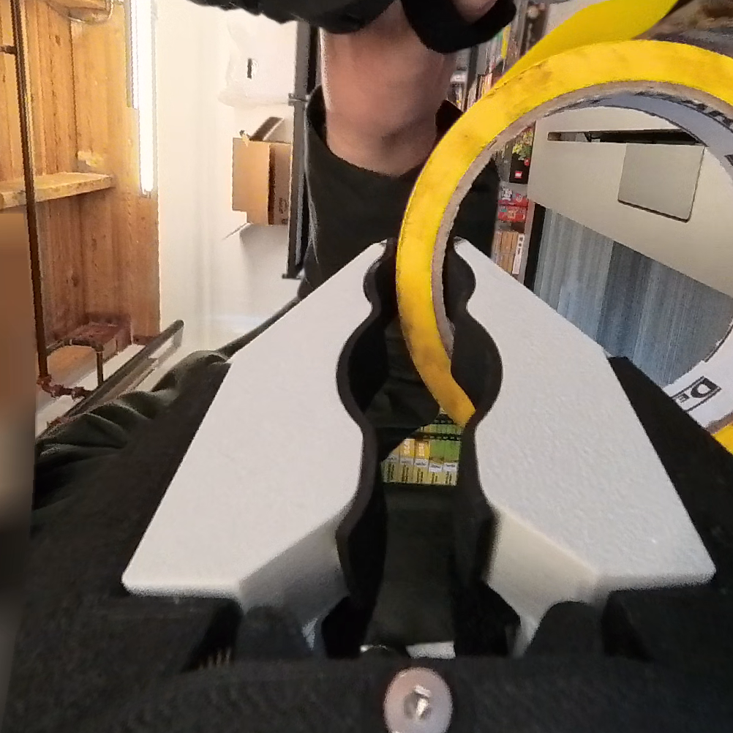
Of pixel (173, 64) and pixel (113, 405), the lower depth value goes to pixel (113, 405).
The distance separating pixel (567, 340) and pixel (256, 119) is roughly 4.72m.
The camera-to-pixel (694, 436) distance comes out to 0.08m.
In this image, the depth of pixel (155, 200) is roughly 4.64m.
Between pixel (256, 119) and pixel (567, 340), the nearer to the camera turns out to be pixel (567, 340).
